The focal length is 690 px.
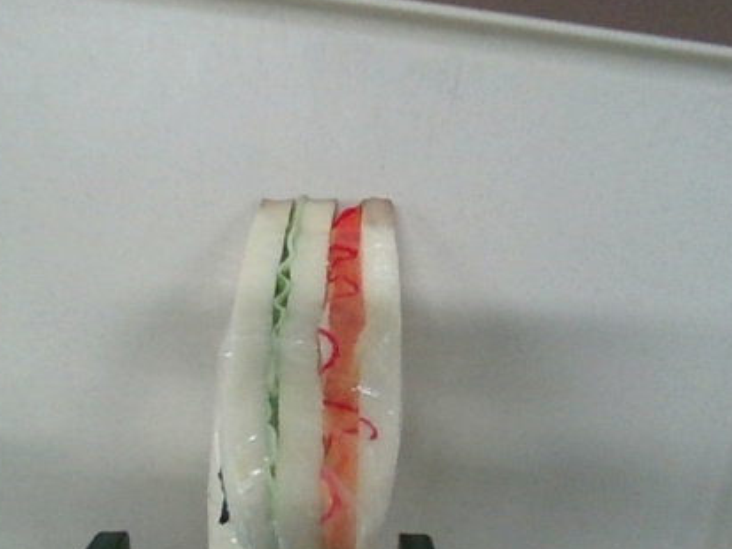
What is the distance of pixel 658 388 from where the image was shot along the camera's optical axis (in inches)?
10.55

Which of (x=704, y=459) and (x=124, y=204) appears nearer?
(x=124, y=204)

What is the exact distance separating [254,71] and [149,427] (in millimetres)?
134

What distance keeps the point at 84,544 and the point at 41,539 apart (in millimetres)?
17

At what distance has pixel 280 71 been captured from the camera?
239 mm

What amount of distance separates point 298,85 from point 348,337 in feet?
0.314

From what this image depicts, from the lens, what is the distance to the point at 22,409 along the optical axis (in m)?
0.244

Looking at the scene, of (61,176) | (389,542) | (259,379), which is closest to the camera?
(259,379)

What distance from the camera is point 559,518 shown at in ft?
0.891

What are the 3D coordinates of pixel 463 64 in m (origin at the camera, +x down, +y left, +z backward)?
(-0.071, -0.033, -0.245)

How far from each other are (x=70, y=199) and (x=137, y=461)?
0.100 meters

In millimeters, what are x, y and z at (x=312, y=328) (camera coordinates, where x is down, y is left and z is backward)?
(15, 15, -193)

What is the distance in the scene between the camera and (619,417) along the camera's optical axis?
0.879ft

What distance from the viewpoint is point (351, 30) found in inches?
9.43

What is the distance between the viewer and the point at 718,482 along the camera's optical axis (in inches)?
10.87

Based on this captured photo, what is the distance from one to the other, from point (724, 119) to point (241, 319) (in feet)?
0.606

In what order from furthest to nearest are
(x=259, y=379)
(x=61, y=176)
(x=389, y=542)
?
(x=389, y=542) → (x=61, y=176) → (x=259, y=379)

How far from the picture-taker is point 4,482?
24.7 centimetres

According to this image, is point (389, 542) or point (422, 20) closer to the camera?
point (422, 20)

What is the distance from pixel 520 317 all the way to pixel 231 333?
0.115 metres

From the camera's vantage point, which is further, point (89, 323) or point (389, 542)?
point (389, 542)

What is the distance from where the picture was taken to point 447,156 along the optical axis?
0.815 feet

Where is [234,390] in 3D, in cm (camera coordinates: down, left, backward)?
(3.2, 3.6, -18.4)
